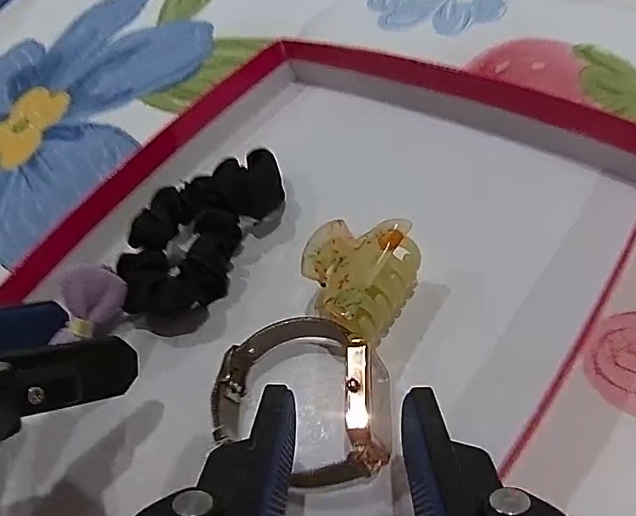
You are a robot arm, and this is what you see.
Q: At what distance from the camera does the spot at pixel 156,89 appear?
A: From the viewpoint of this photo, the spot at pixel 156,89 is 0.301 m away.
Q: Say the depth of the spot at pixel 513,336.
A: The camera sees the spot at pixel 513,336 at a depth of 0.167 m.
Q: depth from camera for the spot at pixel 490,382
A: In this image, the depth of the spot at pixel 490,382 is roughly 0.160 m.
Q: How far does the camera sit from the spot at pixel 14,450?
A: Seen from the camera, the spot at pixel 14,450 lies at a depth of 0.188 m.
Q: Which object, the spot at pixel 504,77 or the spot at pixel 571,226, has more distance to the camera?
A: Checking the spot at pixel 504,77 against the spot at pixel 571,226, the farther from the camera turns out to be the spot at pixel 504,77.
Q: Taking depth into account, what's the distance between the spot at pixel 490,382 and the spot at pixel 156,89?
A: The real-world distance between the spot at pixel 490,382 and the spot at pixel 156,89 is approximately 0.250 m.
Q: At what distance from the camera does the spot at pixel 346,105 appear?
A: The distance between the camera and the spot at pixel 346,105 comes out to 0.263 m.
